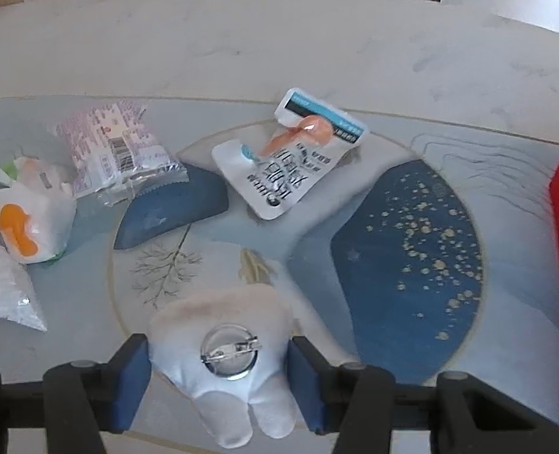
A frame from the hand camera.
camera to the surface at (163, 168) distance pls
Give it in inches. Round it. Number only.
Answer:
13
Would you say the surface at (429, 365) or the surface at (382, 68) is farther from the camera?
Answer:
surface at (382, 68)
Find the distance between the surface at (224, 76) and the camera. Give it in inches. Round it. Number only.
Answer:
17
